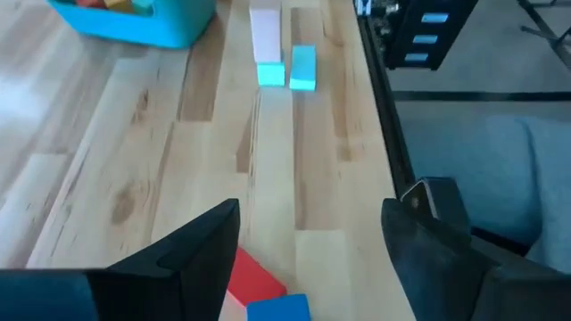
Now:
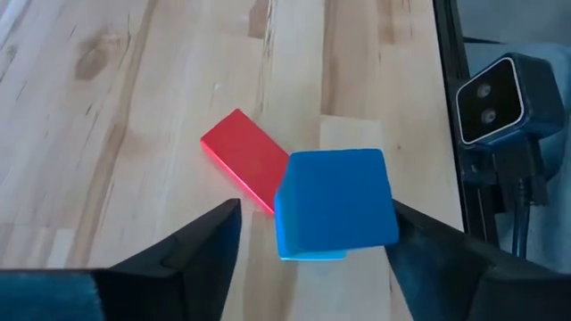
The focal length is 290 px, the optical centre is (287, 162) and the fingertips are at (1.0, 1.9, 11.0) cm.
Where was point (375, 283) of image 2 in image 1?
out of view
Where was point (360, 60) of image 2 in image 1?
[324, 178]
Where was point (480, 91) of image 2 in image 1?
[413, 202]
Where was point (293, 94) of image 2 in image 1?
[273, 215]
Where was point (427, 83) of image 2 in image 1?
[380, 190]
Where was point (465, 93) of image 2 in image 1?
[405, 200]
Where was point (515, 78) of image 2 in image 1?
[428, 198]
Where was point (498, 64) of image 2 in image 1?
[418, 184]
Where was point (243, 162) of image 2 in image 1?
[233, 283]
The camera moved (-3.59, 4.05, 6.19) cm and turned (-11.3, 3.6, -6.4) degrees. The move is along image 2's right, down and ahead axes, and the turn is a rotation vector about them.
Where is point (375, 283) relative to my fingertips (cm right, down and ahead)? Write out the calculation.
Match in image 1: out of view, so can't triangulate
Estimated depth ≈ 16.6 cm
Right of the camera = (x - centre x) × depth / focal length = (375 - 287) × 16.6 / 290 = 5.0 cm
Down from the camera = (y - centre y) × depth / focal length = (283 - 162) × 16.6 / 290 = 6.9 cm
From the fingertips = (right, down, depth) - fingertips = (5.0, 6.9, 16.6) - (1.0, 1.9, 11.0) = (4.0, 5.0, 5.6) cm
Between the fingers? no
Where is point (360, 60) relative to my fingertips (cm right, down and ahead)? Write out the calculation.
Match in image 1: (324, 178)
Lens distortion: small
With the camera's turn undone = (324, 178) rotated by (11.3, -3.6, 6.4) degrees = (307, 124)
Parallax in y = 124 - 60 = 64 px
Pixels from centre = 124 - 162 = -38 px
Depth = (focal length × move down - pixels from centre × move ahead) / parallax = (290 × 4.05 - (-38) × 6.19) / 64 = (1174.5 - (-235.22)) / 64 = 1409.72 / 64 = 22.0 cm
Right of the camera = (x - centre x) × depth / focal length = (360 - 287) × 22.0 / 290 = 5.5 cm
Down from the camera = (y - centre y) × depth / focal length = (60 - 162) × 22.0 / 290 = -7.7 cm
From the fingertips = (right, down, depth) - fingertips = (5.5, -7.7, 22.0) - (1.0, 1.9, 11.0) = (4.5, -9.6, 11.0) cm
Between the fingers? no
